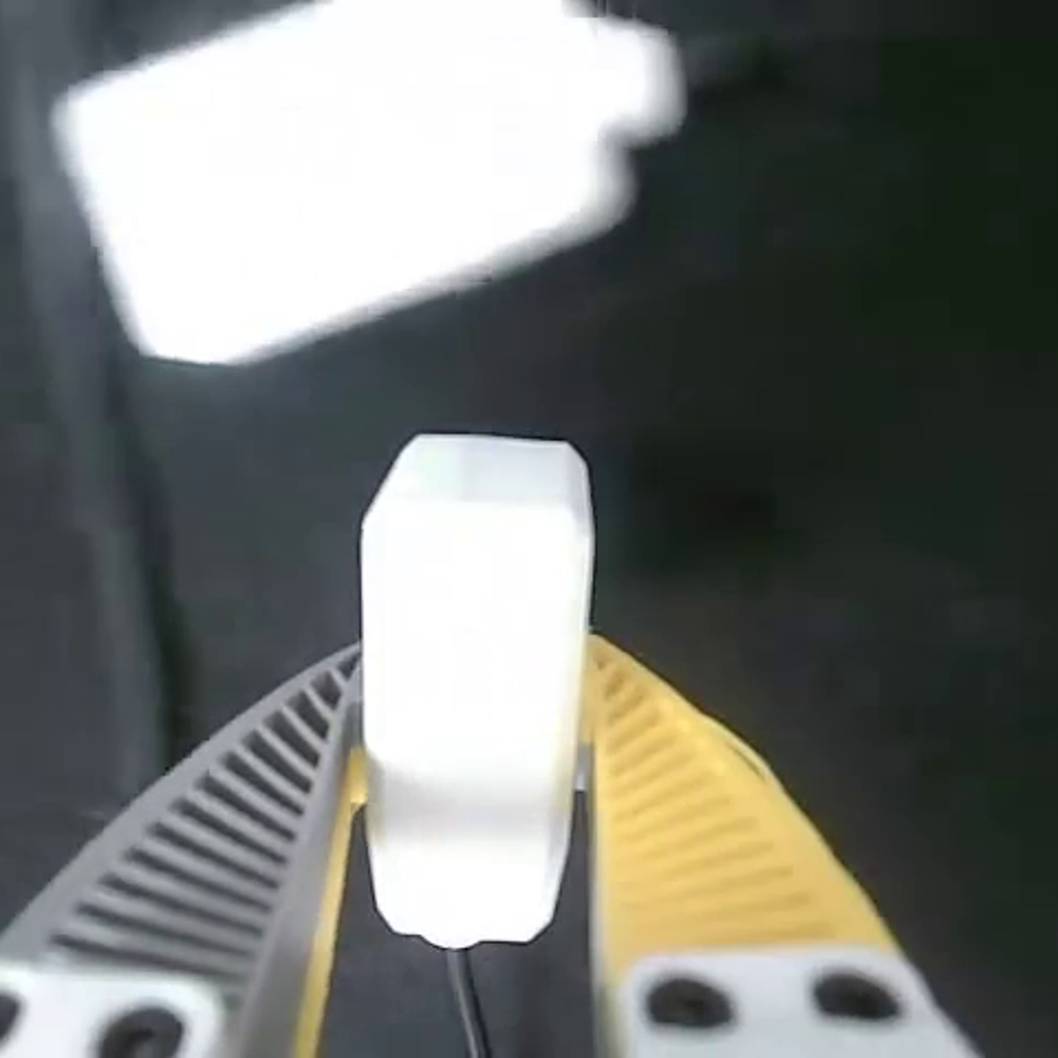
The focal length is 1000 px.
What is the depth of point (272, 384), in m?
0.132
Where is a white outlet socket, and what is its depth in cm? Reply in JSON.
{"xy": [362, 179], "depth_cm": 10.6}
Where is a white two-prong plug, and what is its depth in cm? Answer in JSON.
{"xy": [474, 706], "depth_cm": 10.3}
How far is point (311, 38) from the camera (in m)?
0.102
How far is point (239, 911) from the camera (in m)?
0.086
